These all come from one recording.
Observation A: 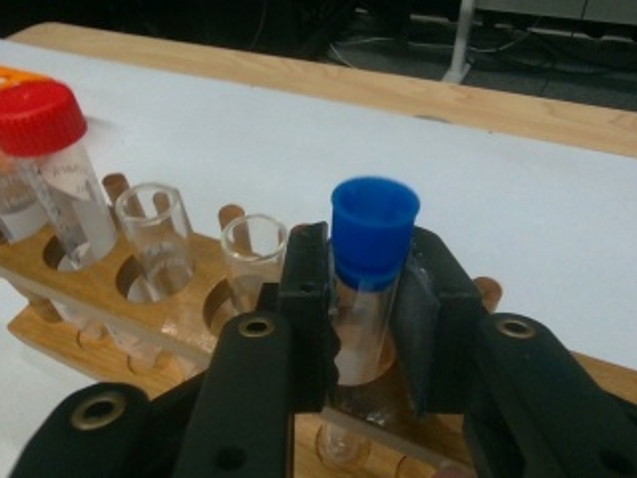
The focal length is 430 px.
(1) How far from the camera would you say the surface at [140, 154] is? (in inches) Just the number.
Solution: 12.5
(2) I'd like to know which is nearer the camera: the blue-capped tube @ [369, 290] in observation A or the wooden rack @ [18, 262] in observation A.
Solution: blue-capped tube
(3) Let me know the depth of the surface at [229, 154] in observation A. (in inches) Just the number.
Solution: 12.2
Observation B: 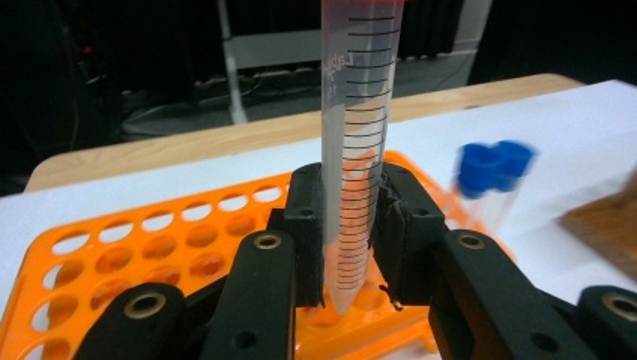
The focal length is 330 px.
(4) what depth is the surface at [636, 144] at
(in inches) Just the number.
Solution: 14.3
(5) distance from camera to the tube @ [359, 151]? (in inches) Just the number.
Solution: 2.8
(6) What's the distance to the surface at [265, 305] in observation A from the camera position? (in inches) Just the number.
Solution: 3.3
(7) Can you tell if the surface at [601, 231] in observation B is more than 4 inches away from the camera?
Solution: yes
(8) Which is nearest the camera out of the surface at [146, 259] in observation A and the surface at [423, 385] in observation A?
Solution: surface at [423, 385] in observation A
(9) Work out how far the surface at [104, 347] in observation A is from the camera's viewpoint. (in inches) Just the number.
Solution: 7.5
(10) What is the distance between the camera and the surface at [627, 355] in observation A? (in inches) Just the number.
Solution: 7.4
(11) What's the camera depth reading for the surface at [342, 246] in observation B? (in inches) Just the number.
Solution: 3.6
